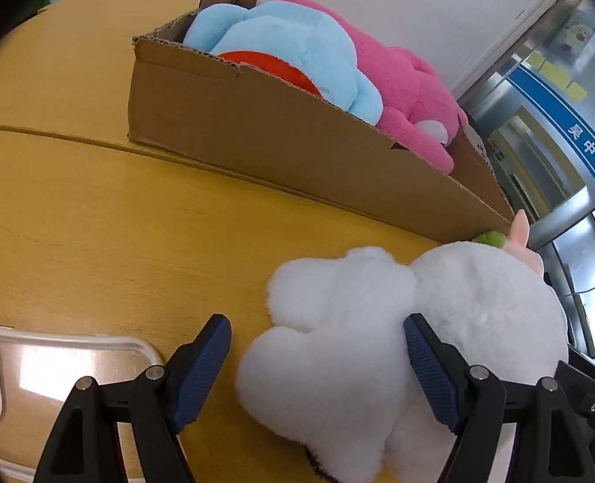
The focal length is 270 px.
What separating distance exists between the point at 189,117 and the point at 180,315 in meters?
0.117

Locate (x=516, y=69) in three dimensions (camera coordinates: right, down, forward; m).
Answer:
(0.826, -0.678, 0.633)

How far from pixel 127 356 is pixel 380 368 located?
11.8 cm

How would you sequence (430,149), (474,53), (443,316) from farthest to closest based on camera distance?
(474,53), (430,149), (443,316)

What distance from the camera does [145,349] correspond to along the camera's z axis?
0.357 feet

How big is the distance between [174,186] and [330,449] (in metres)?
0.175

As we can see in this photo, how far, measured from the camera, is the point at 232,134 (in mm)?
163

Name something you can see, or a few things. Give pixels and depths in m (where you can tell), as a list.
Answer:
- clear phone case [50,370]
- white panda plush [402,335]: 0.114 m
- cardboard box [314,145]: 0.173 m

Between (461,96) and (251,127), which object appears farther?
(461,96)

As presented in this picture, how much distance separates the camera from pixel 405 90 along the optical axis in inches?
11.24

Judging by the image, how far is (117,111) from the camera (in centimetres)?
16.8

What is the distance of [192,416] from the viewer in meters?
0.072

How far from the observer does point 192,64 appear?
0.115m

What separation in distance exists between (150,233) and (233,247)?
0.052 metres

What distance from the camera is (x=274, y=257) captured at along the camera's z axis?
0.177m

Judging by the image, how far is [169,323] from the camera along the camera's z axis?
123mm

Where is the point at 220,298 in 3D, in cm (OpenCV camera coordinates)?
(-4.3, 3.1, 14.5)

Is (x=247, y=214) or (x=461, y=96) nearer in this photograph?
(x=247, y=214)
